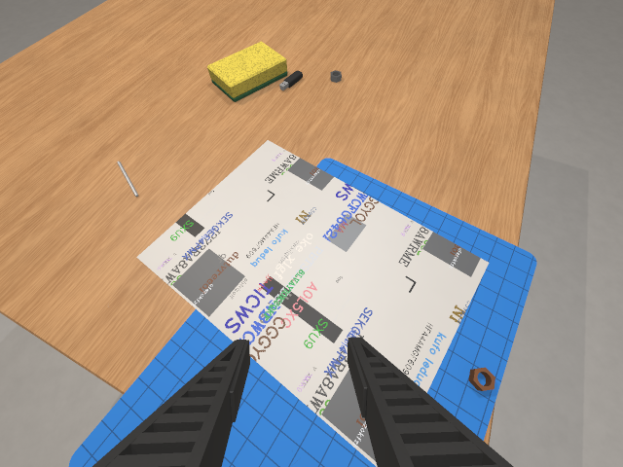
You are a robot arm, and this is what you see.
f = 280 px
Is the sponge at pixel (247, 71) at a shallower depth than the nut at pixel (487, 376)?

No.

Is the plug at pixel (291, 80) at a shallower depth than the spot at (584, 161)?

Yes.

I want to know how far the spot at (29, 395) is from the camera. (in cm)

About 98.9 cm.

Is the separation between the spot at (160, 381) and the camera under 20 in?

Yes.

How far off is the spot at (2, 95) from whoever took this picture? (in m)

About 0.425 m.

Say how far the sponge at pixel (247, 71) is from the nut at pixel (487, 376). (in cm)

About 45.6 cm.

